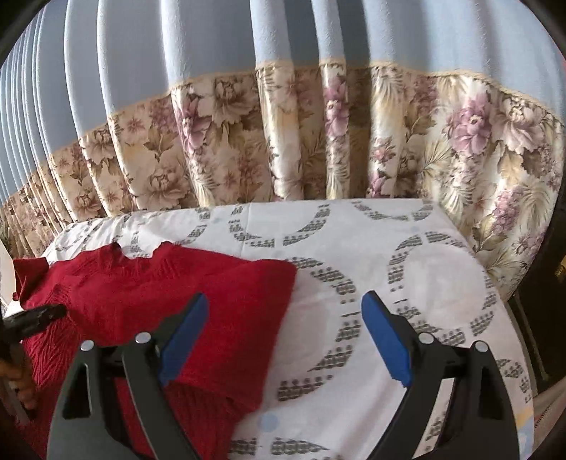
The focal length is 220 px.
the spot at pixel (180, 144) to the bedsheet seen at (408, 254) dist	22 in
